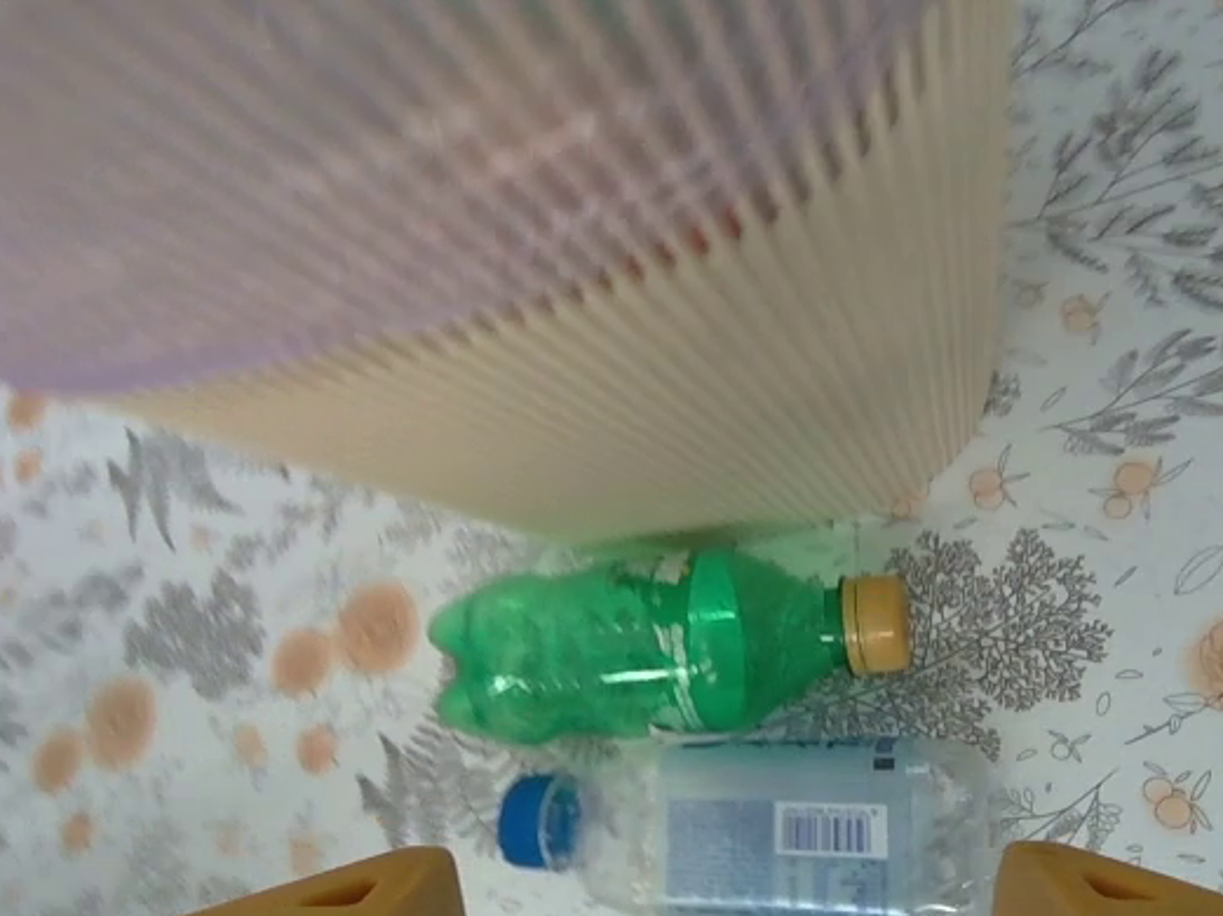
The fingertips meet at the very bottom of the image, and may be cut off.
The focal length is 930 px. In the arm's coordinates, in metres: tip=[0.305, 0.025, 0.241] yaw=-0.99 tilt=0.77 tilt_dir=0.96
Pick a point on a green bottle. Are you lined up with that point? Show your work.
Green bottle: at (649, 642)
Spot straight below the gripper: (946, 823)
Error right in the image ≈ -0.086 m
Error up in the image ≈ 0.054 m
Image right, in the arm's axes = (cos(yaw), sin(yaw)) = (cos(-0.99), sin(-0.99)) = (0.549, -0.836)
Image up, in the arm's axes = (-sin(yaw), cos(yaw)) = (0.836, 0.549)
Move = error right × image right + error up × image up = -0.086 × (0.549, -0.836) + 0.054 × (0.836, 0.549) = (-0.002, 0.102) m
New position = tip + move = (0.305, 0.025) + (-0.002, 0.102) = (0.303, 0.127) m
Length of the move = √((-0.002)² + 0.102²) = 0.102 m
Lined up (within 0.02 m)? 0.102 ≥ 0.02, so no
